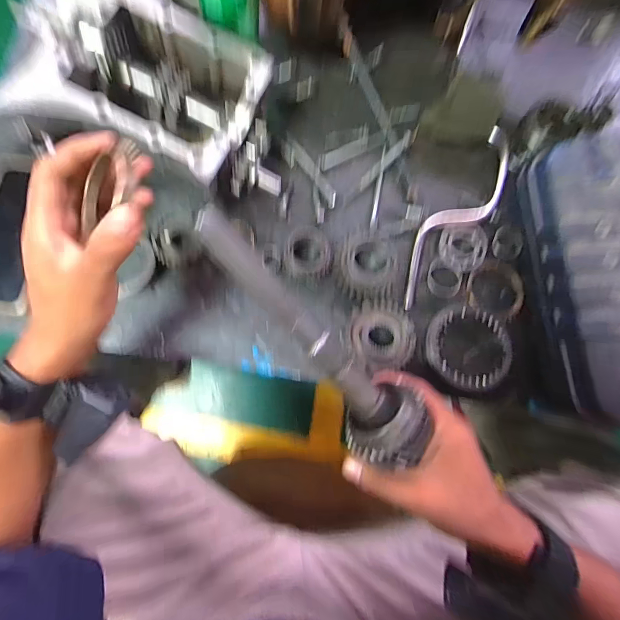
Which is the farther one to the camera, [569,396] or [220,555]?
[220,555]

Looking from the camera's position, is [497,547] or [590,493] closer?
[497,547]

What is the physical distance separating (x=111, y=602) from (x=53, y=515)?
0.387 ft

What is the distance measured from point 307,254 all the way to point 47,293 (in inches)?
9.85

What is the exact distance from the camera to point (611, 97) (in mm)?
454

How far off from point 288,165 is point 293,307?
16.8 centimetres

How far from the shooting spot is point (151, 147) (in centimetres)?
30.3

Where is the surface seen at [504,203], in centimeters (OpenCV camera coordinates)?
(21.8, -12.4, 41.8)

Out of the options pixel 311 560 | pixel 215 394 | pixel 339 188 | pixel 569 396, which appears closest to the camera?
pixel 569 396

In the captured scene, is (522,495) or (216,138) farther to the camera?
(522,495)

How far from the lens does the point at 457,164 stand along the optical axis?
1.405 ft

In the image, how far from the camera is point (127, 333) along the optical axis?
1.249ft

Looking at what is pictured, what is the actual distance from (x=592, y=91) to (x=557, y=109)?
9.1 cm

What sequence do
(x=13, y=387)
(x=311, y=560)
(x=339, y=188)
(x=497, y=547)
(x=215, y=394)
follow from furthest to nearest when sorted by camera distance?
(x=215, y=394) > (x=311, y=560) > (x=339, y=188) > (x=497, y=547) > (x=13, y=387)

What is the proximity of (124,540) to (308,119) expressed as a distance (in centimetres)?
51.5

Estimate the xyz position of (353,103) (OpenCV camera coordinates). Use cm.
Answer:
(5.1, -25.4, 42.2)

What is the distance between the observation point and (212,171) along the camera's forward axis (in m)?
0.310

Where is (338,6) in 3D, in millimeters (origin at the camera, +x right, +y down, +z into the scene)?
(30, -336, 370)

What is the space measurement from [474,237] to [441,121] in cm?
14.3

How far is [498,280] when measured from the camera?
1.358 feet

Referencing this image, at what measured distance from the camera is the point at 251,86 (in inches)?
12.67

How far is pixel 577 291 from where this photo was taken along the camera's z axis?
0.338 metres

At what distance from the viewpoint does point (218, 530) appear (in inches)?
18.03
